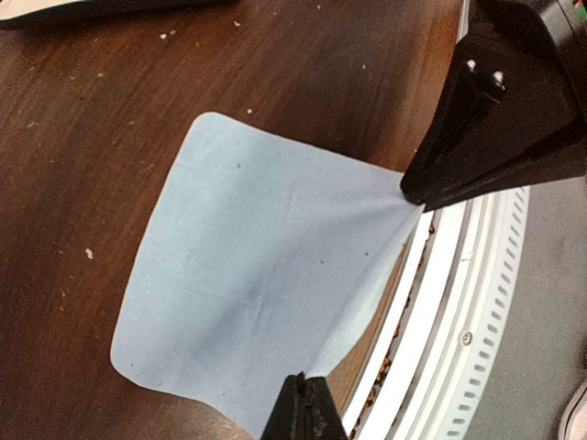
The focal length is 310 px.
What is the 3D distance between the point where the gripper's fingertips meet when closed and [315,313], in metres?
0.034

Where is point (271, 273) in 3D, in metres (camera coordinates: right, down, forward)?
(-0.014, 0.020, 0.139)

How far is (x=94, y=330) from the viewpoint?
0.379 ft

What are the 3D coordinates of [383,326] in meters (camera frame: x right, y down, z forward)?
(0.048, 0.058, 0.172)

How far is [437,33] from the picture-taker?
0.737ft

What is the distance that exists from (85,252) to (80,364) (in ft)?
0.176

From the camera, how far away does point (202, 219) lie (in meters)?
0.139

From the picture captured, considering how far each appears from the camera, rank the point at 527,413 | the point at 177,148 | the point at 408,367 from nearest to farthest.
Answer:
1. the point at 177,148
2. the point at 408,367
3. the point at 527,413

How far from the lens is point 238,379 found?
0.423 ft

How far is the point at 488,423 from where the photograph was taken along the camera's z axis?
202mm

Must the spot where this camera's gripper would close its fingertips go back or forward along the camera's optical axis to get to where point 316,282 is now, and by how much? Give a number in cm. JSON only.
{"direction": "forward", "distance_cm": 3.4}

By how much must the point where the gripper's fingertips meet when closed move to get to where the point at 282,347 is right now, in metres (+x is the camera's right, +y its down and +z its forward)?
(-0.009, -0.003, 0.031)

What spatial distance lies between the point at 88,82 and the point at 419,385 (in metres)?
0.267

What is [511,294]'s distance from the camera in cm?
22.0

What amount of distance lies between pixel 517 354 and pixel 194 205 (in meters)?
0.291

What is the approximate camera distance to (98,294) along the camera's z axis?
118mm

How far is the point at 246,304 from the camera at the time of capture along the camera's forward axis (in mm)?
136

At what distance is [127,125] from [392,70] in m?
0.175

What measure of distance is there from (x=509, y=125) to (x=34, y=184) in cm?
19.6

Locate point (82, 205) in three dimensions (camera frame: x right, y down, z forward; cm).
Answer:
(-10.2, -1.1, 11.8)

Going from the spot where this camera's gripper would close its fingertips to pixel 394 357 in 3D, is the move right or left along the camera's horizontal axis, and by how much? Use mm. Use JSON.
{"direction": "right", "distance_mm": 56}

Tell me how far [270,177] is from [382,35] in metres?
0.149

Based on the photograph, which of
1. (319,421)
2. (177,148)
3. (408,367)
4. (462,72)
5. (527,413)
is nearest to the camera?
(319,421)

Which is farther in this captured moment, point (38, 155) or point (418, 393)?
point (418, 393)

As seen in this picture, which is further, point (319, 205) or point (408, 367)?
point (408, 367)

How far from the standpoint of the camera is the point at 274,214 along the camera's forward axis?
14.8 cm

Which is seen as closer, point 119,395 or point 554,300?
point 119,395
